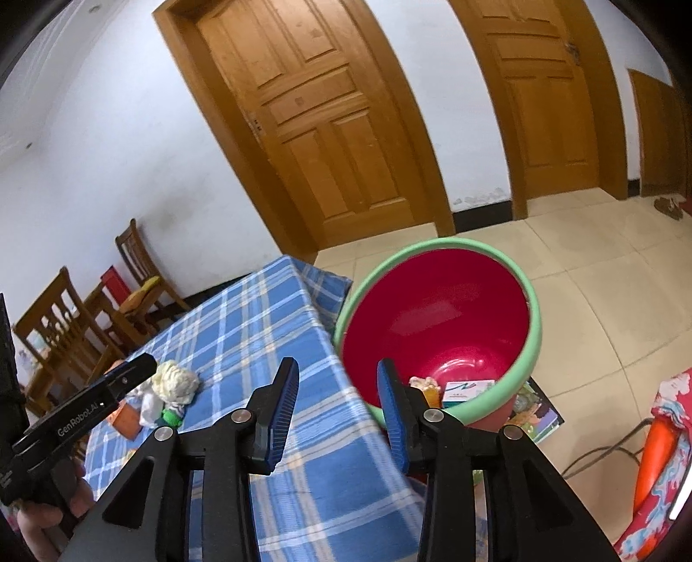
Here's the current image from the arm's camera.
Given 70 centimetres, is the picture book @ (536,414) nearer the camera than that? (yes/no) -> yes
What is the depth separation between the bin @ (534,328) and the spot at pixel (291,149), the farther of the two? Roughly is fine. Answer in a sentence. -> Behind the bin @ (534,328), at a greater camera distance, sits the spot at pixel (291,149), by 116 centimetres.
Tell me how far into the scene the white-green box @ (465,388) sits, measured from the camera. Roughly is fine. Answer in a sentence. -> Relative to the camera, the white-green box @ (465,388) sits at a depth of 40 centimetres.
I'd like the distance from the camera to the spot at pixel (280,346). Roughly is fine. Answer in a sentence. -> The camera depth at the spot at pixel (280,346) is 30 centimetres.
Now find how far the bin @ (534,328) is from the picture book @ (536,414). Roughly is fine. Answer in a sentence. -> In the real scene, the picture book @ (536,414) and the bin @ (534,328) are separated by 27 centimetres, point to point.
